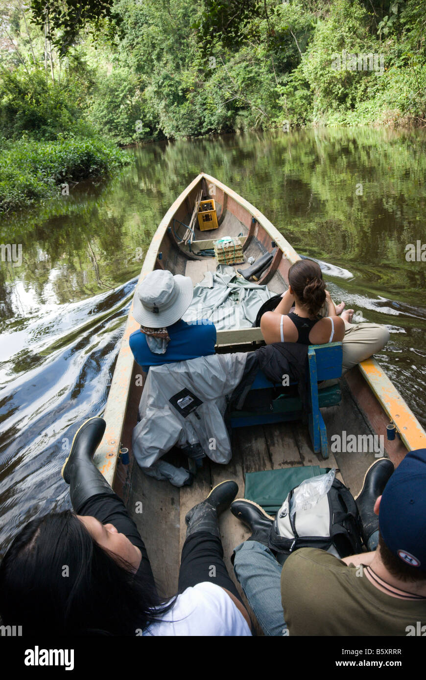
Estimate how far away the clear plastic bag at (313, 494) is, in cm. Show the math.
Edge pixels: (290, 509), (335, 471)
Real size: about 23.2 cm
Size in the image = sqrt((335 - 290)^2 + (509 - 471)^2) = 59 px
Focal length: about 430 px
Distance from the camera = focal length * real size / size in the image = 430 * 23.2 / 59 = 169.1 cm
